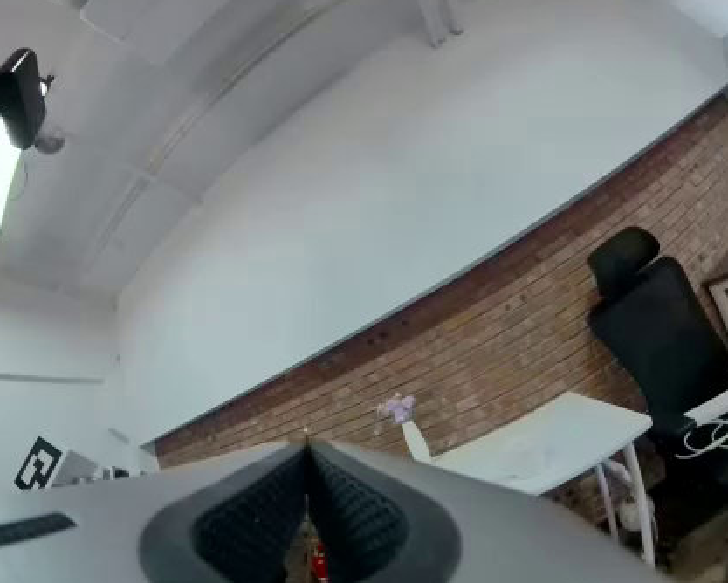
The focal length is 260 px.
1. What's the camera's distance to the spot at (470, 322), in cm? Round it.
The camera is 126 cm from the spot at (470, 322).
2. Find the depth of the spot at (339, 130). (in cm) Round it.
Close to 164 cm.
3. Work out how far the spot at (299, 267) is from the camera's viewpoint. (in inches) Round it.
I'd estimate 58 in.
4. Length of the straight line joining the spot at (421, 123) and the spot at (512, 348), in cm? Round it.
They're about 130 cm apart.
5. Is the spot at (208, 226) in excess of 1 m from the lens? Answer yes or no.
Yes.
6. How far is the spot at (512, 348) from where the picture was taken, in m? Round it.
Maybe 1.17 m.
